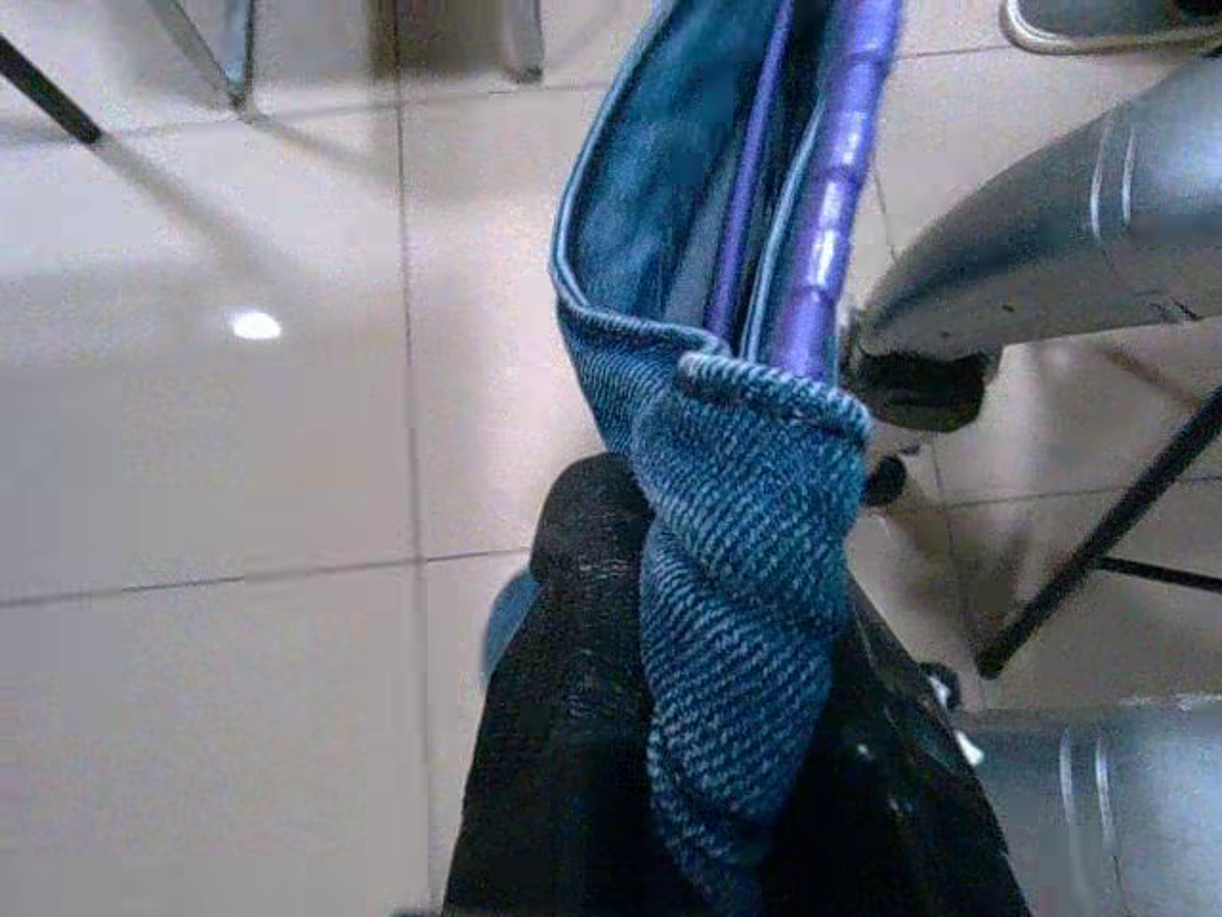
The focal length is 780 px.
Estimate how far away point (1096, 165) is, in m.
0.332
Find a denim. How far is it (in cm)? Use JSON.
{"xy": [745, 449], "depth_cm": 5.8}
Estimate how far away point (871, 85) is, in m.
0.072
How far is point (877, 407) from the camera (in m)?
0.535
